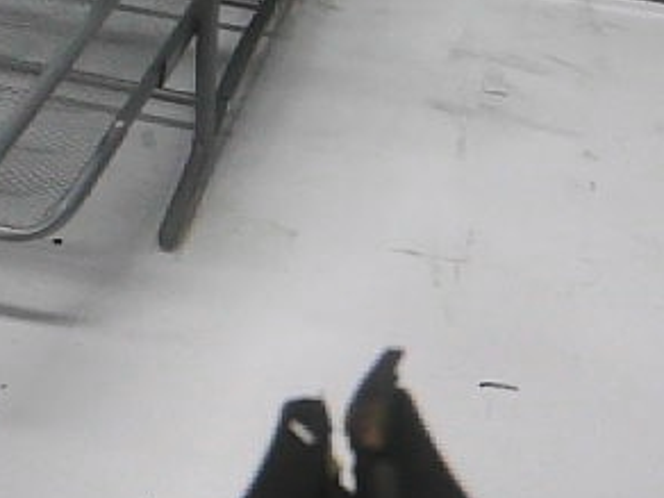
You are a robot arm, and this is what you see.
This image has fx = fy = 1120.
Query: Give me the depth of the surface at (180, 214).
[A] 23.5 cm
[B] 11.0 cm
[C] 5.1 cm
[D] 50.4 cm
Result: D
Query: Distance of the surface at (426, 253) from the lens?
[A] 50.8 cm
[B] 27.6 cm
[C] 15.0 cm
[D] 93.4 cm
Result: A
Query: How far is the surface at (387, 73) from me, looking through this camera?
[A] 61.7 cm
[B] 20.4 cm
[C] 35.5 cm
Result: A
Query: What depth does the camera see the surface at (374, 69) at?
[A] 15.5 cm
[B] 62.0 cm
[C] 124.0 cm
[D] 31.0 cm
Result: B
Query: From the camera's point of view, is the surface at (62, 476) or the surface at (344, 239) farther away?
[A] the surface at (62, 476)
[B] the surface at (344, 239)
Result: B
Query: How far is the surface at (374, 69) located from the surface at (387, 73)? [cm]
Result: 0.9 cm
